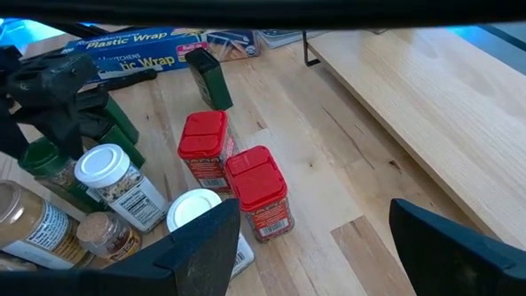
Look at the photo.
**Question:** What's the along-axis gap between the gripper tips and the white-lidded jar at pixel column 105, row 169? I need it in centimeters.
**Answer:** 14.4

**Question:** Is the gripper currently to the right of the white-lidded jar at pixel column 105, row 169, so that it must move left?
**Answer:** yes

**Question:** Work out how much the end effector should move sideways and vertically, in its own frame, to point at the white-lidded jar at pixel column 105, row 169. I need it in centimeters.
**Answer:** left: 17.8, down: 4.1

